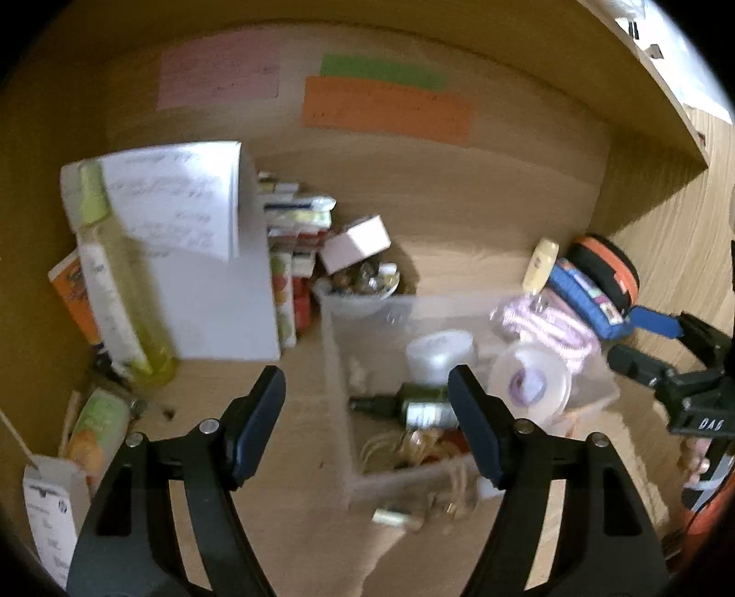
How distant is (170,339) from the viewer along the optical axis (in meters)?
0.239

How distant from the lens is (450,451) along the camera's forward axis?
0.502 ft

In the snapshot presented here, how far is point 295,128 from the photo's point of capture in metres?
0.264

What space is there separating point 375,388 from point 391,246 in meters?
0.197

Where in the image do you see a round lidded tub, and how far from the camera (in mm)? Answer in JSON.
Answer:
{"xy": [528, 384], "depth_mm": 172}

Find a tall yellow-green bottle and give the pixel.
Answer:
(115,285)

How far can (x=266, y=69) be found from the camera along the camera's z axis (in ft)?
0.702

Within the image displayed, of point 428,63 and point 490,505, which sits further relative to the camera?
point 428,63

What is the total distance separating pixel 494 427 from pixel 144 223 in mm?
229

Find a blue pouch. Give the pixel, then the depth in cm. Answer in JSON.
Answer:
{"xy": [584, 294], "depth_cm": 34.1}

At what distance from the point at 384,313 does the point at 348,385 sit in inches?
2.96

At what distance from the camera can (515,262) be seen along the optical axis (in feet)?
1.434

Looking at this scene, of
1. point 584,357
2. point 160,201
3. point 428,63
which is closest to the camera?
point 160,201

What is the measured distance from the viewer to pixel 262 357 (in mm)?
272

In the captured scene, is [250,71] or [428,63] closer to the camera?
[250,71]

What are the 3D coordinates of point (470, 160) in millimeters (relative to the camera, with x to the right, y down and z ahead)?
(135, -180, 323)

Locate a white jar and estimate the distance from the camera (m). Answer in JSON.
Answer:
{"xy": [439, 352], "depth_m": 0.236}

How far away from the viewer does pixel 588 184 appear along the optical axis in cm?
36.4

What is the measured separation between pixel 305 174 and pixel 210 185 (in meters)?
0.186

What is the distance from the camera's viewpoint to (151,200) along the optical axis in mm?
138

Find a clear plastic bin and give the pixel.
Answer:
(336, 349)

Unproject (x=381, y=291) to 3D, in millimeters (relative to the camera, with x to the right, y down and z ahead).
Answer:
(15, -6, 302)

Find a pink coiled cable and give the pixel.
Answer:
(547, 326)
